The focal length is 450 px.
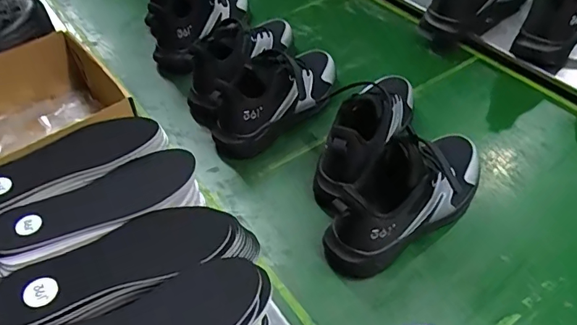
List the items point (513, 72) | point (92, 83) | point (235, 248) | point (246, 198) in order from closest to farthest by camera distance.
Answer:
point (235, 248), point (246, 198), point (92, 83), point (513, 72)

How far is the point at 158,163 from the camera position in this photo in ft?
1.624

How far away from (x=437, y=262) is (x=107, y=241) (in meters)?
0.360

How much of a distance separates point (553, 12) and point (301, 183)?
17.94 inches

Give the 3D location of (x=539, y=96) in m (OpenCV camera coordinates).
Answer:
(0.390, -0.103, 0.701)

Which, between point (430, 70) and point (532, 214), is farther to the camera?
point (430, 70)

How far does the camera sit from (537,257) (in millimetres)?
523

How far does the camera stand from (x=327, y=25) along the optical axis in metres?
0.889

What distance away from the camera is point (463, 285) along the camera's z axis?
0.505 meters

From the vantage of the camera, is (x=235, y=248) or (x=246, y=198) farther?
(x=246, y=198)

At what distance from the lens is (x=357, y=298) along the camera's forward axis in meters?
0.497

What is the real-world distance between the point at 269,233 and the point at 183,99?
0.299 metres

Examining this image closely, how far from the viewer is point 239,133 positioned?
0.633 m

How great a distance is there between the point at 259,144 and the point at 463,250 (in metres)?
0.303

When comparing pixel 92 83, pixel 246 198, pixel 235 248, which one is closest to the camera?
pixel 235 248

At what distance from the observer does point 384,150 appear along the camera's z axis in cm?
50.6

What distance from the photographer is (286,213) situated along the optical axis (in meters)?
0.585

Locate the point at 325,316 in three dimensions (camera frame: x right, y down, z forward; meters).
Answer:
(0.040, 0.166, 0.488)

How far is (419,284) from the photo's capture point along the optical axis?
0.503 meters

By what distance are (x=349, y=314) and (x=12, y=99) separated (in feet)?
1.702

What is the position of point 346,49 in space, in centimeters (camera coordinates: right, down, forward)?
(10.6, -20.5, 82.2)

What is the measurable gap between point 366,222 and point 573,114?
421 mm

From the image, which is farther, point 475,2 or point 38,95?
point 475,2
